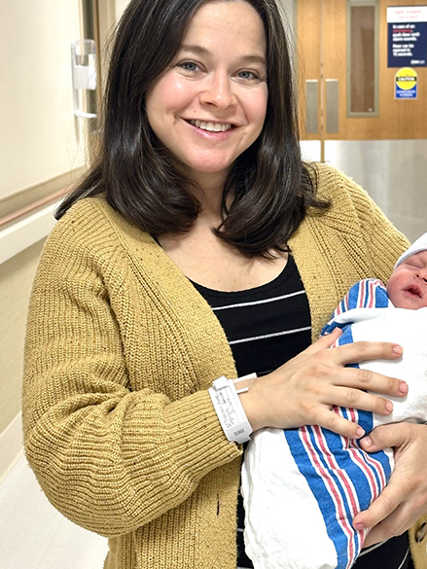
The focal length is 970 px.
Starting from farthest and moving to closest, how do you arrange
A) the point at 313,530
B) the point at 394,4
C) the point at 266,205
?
1. the point at 394,4
2. the point at 266,205
3. the point at 313,530

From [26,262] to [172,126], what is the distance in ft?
11.7

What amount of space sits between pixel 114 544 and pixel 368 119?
308 inches

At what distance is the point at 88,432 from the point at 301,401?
260mm

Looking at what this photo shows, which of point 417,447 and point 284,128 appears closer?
point 417,447

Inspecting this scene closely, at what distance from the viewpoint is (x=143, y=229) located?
1.35 m

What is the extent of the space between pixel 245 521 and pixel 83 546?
238cm

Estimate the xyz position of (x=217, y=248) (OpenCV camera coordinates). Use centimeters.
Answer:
(1, -5, 141)

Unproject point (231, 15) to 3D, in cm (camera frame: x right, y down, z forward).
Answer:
(3, -37, 133)

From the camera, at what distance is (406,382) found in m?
1.27

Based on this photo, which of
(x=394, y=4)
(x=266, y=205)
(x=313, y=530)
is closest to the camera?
(x=313, y=530)

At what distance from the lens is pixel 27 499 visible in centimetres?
396

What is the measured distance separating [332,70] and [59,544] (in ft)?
20.4

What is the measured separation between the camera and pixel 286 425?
1192 mm

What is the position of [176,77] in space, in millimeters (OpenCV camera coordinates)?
(-50, -280, 1327)

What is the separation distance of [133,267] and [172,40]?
1.01ft

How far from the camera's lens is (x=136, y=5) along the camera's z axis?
135 centimetres

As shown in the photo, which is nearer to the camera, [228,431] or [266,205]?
[228,431]

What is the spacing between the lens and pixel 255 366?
134 cm

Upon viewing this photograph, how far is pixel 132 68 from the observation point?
4.43 feet

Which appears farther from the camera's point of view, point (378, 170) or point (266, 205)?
point (378, 170)

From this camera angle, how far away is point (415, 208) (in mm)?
8885

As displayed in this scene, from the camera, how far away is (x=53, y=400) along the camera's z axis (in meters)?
1.20
